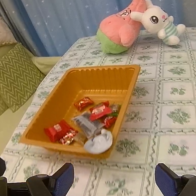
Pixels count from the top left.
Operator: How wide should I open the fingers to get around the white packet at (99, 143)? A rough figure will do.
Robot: 30 mm
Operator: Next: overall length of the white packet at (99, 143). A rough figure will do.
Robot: 49 mm
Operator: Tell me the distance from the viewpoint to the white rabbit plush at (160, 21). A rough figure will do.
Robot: 589 mm
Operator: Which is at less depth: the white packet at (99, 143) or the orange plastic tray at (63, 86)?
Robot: the white packet
